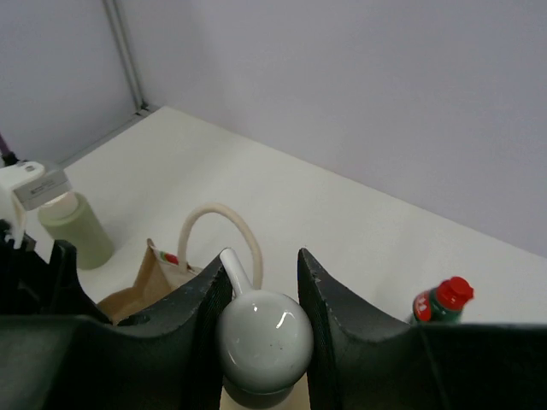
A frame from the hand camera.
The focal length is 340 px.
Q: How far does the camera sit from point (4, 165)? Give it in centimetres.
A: 30.1 cm.
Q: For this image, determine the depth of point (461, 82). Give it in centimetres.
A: 50.3 cm.
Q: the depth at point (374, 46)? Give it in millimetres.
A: 537 mm.
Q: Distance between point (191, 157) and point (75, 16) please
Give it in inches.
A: 15.6 in.
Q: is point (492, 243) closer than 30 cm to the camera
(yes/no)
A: No.
